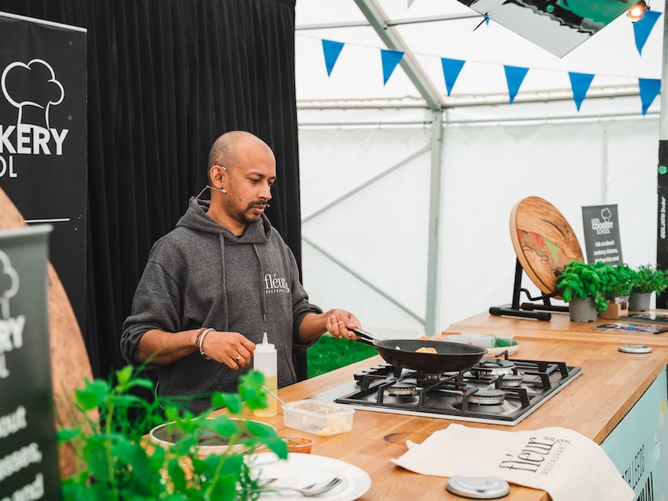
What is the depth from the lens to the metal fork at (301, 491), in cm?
134.7
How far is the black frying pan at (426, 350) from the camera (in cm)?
215.6
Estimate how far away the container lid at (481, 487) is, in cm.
142.2
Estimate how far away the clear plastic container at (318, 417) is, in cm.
183.4
